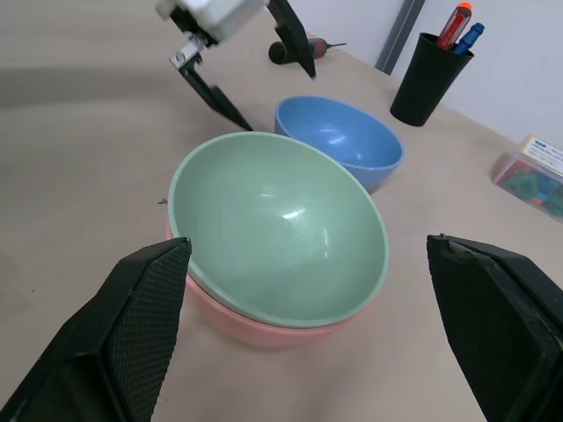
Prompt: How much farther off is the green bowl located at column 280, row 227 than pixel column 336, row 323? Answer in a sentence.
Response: The additional distance from the camera to the green bowl located at column 280, row 227, beyond pixel column 336, row 323, is 9.7 centimetres.

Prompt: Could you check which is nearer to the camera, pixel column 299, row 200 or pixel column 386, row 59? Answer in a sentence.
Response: Between pixel column 386, row 59 and pixel column 299, row 200, the nearer to the camera turns out to be pixel column 299, row 200.

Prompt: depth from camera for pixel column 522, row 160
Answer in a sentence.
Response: The distance from the camera to pixel column 522, row 160 comes out to 44.4 centimetres.

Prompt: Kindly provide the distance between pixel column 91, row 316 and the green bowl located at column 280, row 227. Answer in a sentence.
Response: The straight-line distance between pixel column 91, row 316 and the green bowl located at column 280, row 227 is 20.7 centimetres.

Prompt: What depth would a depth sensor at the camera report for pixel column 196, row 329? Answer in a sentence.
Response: The range from the camera to pixel column 196, row 329 is 21.4 centimetres.

